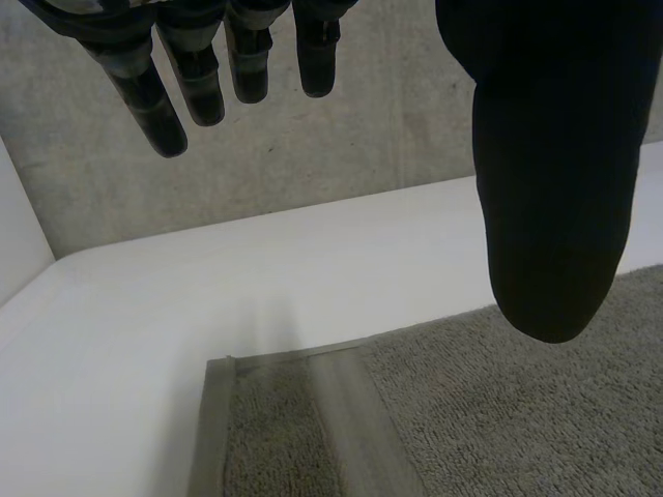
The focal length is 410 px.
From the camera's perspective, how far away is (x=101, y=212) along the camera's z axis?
0.62 metres

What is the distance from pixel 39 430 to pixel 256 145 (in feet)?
1.53

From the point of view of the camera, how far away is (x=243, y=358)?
31.0 centimetres

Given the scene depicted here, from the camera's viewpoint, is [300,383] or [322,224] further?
[322,224]

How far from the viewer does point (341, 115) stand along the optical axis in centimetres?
63.4

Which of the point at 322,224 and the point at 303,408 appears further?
the point at 322,224

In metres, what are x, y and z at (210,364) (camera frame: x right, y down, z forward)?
(-0.092, 0.086, 0.307)

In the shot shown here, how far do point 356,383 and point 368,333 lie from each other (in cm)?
5.2

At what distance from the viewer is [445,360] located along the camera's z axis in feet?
0.93

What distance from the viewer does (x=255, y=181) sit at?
2.118ft

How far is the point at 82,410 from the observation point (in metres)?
0.28

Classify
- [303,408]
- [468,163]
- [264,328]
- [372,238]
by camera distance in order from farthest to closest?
[468,163], [372,238], [264,328], [303,408]

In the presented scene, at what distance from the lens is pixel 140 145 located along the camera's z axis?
0.59m

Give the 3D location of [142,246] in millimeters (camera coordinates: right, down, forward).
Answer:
(-282, -7, 602)

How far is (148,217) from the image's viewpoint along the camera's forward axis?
635mm

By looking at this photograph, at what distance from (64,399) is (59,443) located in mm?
49

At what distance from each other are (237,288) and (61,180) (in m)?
0.37

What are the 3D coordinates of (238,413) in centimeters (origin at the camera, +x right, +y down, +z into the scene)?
(-6.0, 10.4, 26.1)

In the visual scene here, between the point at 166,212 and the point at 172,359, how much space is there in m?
0.38

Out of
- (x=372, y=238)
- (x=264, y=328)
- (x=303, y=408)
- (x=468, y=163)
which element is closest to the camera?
(x=303, y=408)

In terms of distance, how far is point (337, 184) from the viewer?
67.2cm

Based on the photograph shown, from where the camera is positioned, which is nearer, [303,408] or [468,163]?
[303,408]

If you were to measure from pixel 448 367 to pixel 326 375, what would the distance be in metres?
0.08
